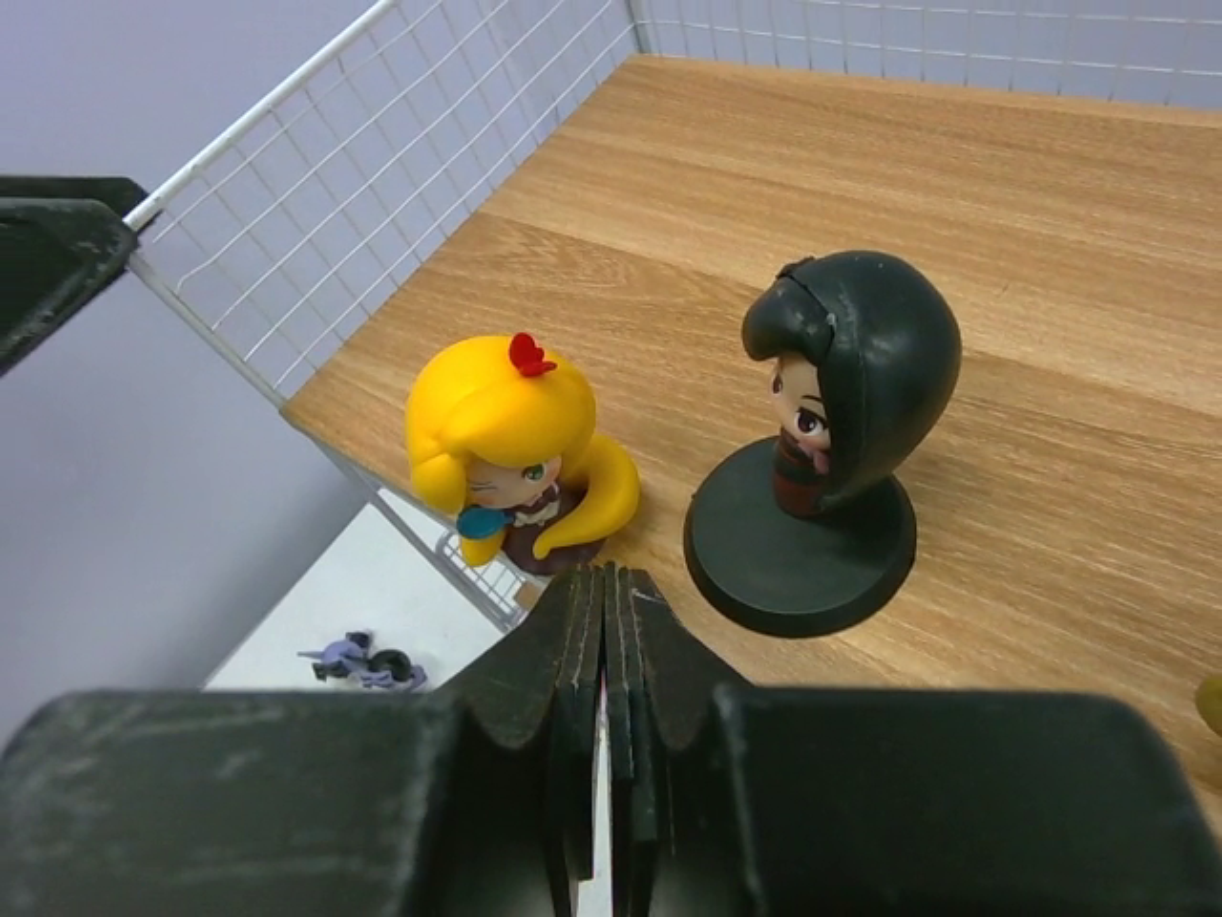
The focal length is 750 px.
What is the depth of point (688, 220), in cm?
22.2
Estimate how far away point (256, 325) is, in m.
0.218
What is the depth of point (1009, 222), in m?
0.185
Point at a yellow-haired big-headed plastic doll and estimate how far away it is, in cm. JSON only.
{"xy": [506, 453], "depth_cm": 12.6}
